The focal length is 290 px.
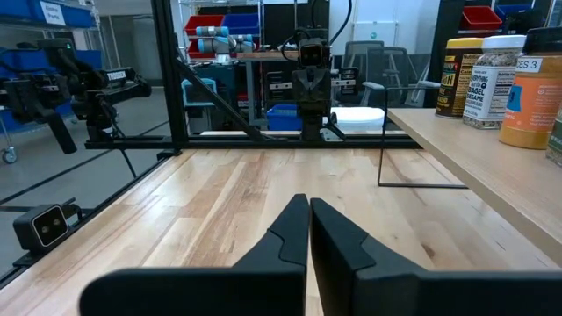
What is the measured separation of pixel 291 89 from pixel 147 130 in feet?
12.51

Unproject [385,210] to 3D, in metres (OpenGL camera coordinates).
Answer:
(0.167, -0.081, -0.461)

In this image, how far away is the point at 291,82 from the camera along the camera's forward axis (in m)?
0.59

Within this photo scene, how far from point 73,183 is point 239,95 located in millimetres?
1772

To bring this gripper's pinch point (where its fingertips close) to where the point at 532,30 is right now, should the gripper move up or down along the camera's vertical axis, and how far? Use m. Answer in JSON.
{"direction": "up", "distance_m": 0.144}

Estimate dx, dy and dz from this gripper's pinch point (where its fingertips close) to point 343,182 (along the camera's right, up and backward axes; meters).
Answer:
(0.112, -0.025, -0.456)

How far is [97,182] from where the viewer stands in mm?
2496

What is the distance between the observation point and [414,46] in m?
3.86

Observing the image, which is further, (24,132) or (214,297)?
(24,132)

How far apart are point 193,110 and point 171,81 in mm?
2184

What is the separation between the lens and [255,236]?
40.4 cm

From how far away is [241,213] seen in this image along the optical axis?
0.46 meters

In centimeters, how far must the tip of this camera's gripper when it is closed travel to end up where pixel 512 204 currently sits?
15.9

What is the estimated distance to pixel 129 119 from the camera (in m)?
4.51

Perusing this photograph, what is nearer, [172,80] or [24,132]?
[172,80]

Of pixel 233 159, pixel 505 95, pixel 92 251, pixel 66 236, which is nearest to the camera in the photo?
pixel 505 95

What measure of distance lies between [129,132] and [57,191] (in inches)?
66.62

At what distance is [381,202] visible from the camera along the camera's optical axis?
0.49 m

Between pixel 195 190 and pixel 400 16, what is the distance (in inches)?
163.85

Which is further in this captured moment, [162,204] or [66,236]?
[162,204]

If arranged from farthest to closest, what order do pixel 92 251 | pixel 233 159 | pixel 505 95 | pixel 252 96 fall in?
pixel 252 96
pixel 233 159
pixel 92 251
pixel 505 95

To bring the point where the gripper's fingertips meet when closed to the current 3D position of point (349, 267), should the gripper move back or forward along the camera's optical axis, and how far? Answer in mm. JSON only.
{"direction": "back", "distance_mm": 48}

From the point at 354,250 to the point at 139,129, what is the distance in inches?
173.28

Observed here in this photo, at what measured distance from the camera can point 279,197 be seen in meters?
0.51

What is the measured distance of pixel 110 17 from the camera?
387.3 cm

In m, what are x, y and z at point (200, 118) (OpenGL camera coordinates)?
(-0.814, 0.413, -2.837)

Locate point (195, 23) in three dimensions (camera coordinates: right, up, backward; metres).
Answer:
(-0.813, 1.284, -2.648)
